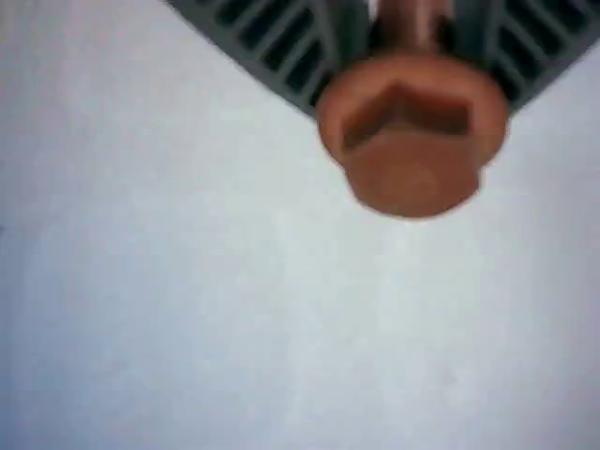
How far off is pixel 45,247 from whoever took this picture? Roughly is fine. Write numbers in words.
two hundred millimetres
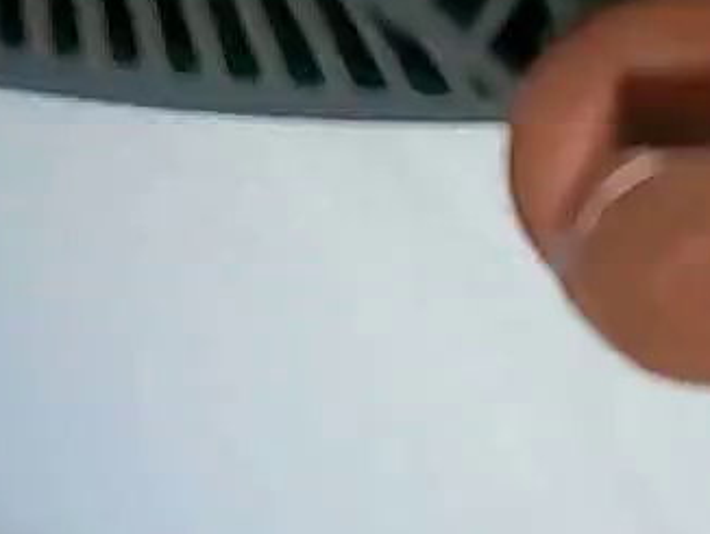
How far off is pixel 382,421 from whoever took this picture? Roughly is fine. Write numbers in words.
one hundred ninety-eight millimetres
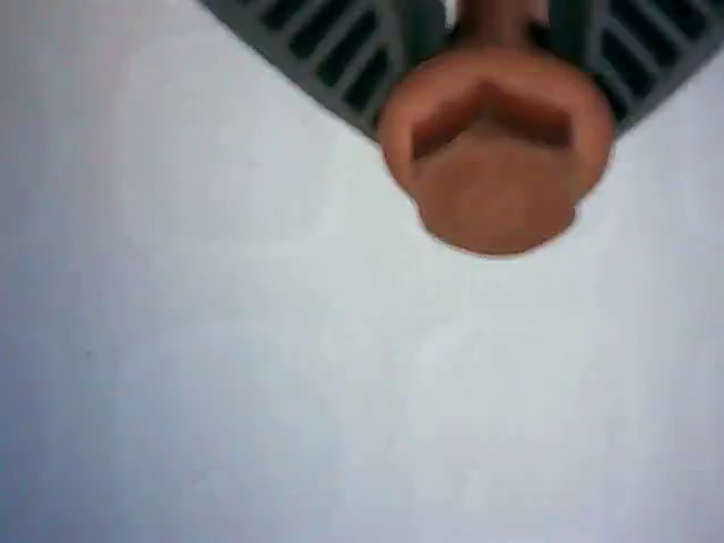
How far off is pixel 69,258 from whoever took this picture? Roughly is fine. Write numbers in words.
two hundred fifty-five millimetres
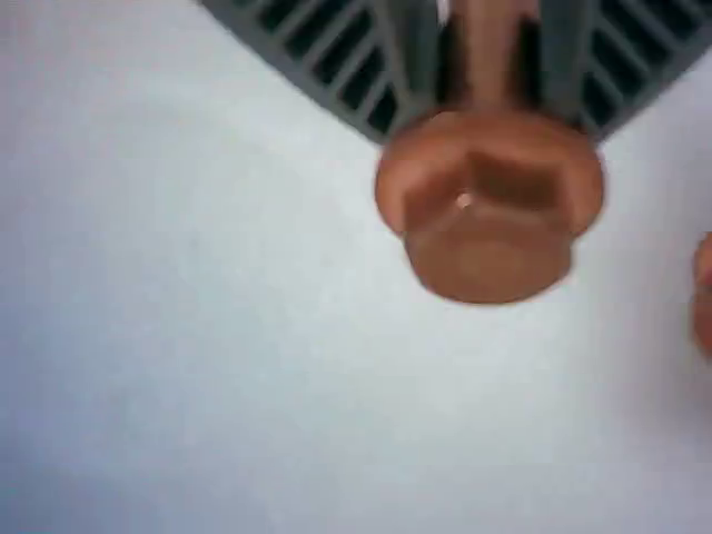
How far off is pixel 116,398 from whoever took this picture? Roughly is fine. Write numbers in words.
one hundred seventy-nine millimetres
